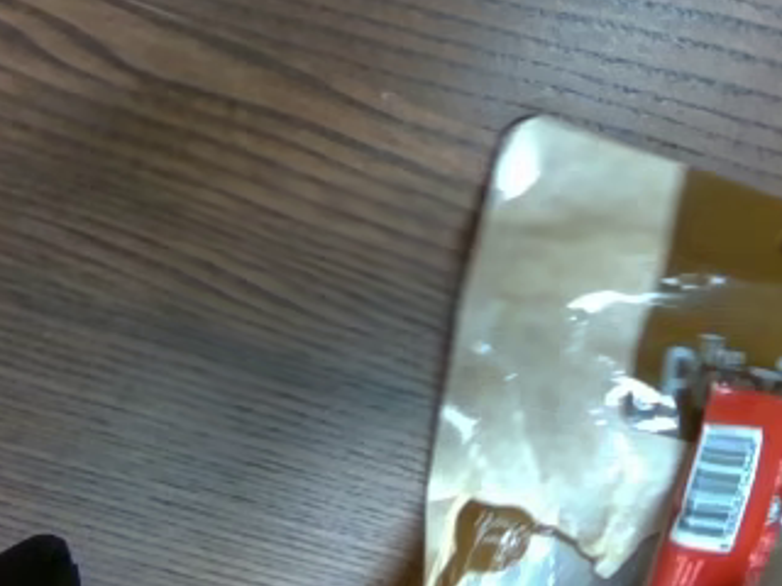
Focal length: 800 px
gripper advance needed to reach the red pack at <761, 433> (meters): 0.089
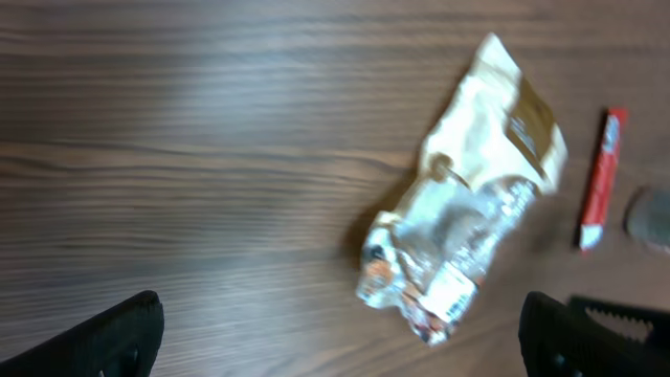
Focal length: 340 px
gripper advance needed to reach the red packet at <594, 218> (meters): 0.246
